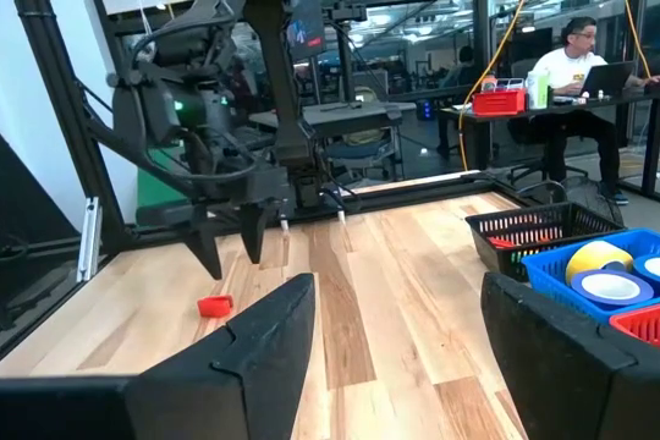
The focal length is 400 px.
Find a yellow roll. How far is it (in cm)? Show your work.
Location: (599, 256)
Edge pixels: (568, 264), (626, 252)
Apparent size = √((626 − 568)² + (264 − 252)²) = 59 px
Real size ≈ 5.6 cm
Depth = focal length × real size ÷ apparent size = 400 × 5.6 ÷ 59 = 38.0 cm
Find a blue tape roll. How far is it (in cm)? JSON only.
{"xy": [612, 287], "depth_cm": 33.9}
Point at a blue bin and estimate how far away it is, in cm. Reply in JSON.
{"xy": [641, 242], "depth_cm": 41.7}
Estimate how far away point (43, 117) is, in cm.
277.2
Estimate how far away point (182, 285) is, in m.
0.56
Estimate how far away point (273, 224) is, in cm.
75.4
